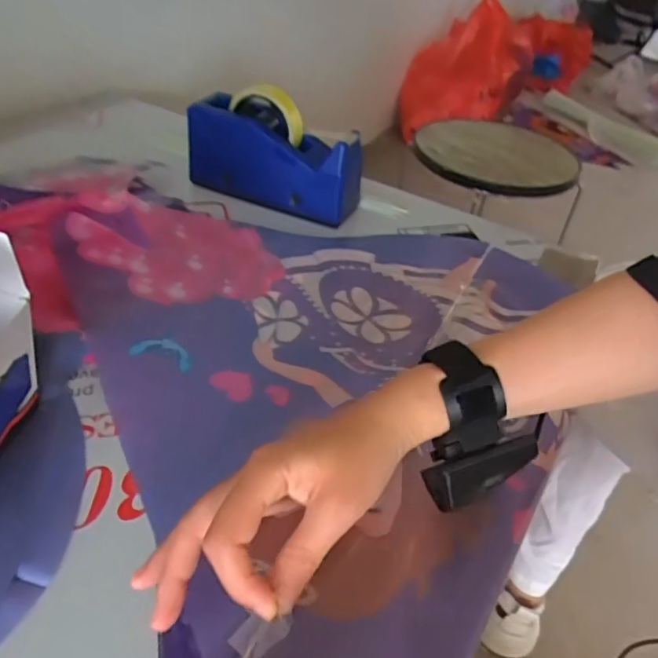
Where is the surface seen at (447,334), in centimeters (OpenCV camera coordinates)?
(11.0, 0.5, 51.7)

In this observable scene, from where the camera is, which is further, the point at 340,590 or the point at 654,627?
the point at 654,627

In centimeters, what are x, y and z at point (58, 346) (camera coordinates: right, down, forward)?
(-21.8, 1.4, 44.8)

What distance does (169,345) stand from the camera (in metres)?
0.478

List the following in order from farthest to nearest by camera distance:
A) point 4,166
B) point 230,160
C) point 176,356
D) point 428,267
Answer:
1. point 4,166
2. point 230,160
3. point 428,267
4. point 176,356

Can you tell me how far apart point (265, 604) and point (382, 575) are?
0.272 feet

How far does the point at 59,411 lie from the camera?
418mm

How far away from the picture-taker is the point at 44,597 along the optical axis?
0.316 m

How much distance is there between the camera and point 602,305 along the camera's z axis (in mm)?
322

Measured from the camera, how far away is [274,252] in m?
0.610

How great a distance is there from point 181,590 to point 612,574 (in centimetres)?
84.9

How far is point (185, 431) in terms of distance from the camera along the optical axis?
0.409m

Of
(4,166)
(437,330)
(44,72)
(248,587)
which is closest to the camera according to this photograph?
(248,587)

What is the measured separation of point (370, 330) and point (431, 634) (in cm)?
26.6

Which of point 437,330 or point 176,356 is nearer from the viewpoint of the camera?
point 176,356

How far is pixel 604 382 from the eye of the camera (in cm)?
32.7

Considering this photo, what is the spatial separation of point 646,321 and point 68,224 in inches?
20.21

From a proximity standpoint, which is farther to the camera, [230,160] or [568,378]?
[230,160]

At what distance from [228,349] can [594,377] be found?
0.289 m

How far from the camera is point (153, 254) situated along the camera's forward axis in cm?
55.2

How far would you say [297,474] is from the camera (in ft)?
0.930

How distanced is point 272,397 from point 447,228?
0.349 meters

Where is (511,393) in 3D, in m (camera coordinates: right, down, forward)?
(0.107, 0.038, 0.325)
